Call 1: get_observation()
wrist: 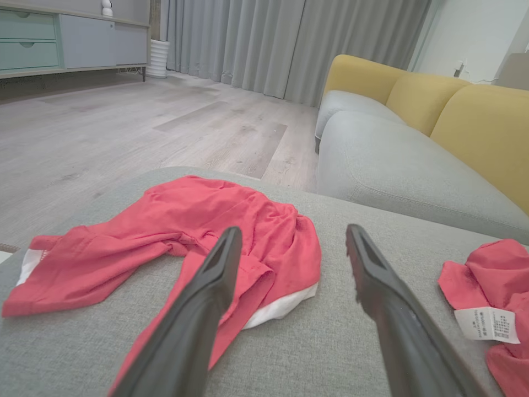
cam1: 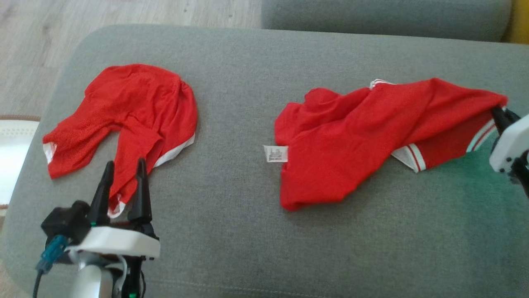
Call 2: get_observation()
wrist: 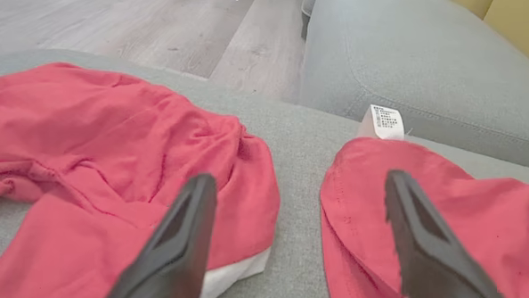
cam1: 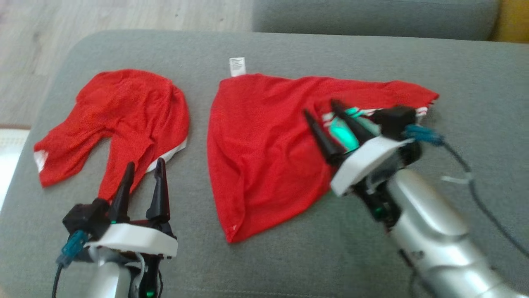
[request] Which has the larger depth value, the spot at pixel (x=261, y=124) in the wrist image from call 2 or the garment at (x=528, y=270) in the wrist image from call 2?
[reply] Looks like the spot at pixel (x=261, y=124) in the wrist image from call 2.
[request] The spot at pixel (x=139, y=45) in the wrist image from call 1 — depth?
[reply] The depth is 8.3 ft.
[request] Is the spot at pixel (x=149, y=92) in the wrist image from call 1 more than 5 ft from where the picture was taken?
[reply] yes
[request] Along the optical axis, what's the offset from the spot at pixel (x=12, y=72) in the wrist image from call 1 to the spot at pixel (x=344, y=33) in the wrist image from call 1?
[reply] The spot at pixel (x=344, y=33) in the wrist image from call 1 is farther by 5.4 ft.
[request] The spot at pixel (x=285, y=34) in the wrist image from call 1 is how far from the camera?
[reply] I'd estimate 10.9 ft.
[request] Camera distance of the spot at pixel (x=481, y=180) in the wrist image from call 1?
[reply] 2.6 ft or so.
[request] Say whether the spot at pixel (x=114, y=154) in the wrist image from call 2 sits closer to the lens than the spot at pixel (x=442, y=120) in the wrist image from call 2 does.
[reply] yes
